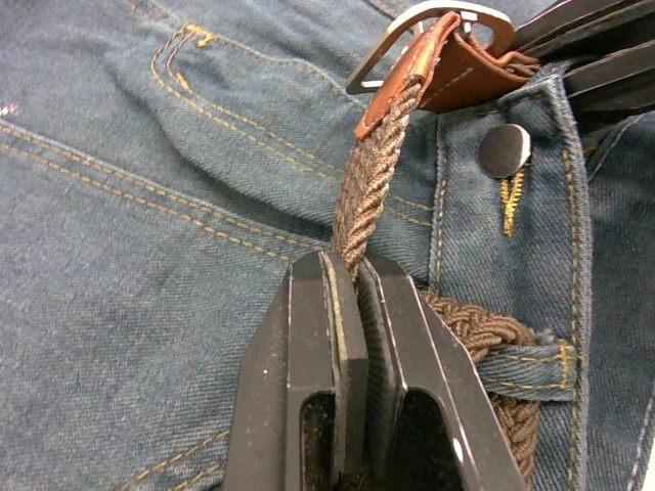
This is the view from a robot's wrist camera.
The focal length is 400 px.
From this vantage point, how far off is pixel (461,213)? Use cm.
Approximately 11.4 centimetres.
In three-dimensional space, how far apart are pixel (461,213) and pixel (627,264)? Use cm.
I'd say 5.3 centimetres.
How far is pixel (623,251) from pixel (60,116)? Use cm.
Around 19.9 centimetres, point to point.
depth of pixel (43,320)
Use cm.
About 10.9 centimetres from the camera.
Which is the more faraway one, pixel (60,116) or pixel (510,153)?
pixel (60,116)
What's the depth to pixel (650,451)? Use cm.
Maybe 10.0 centimetres.
